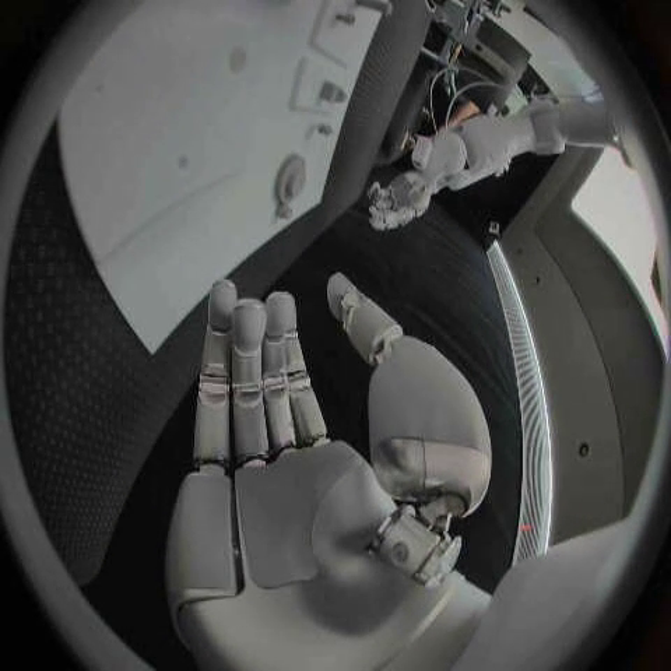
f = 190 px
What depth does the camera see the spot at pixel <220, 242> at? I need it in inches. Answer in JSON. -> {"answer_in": 7}
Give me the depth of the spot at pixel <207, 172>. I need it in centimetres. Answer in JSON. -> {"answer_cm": 12}
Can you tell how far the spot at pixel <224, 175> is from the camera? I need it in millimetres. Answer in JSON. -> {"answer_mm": 135}
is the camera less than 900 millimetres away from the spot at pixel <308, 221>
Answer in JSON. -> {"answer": true}
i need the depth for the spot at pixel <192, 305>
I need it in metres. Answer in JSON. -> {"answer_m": 0.19}
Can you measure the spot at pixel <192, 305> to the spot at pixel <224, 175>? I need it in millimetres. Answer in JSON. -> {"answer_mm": 124}
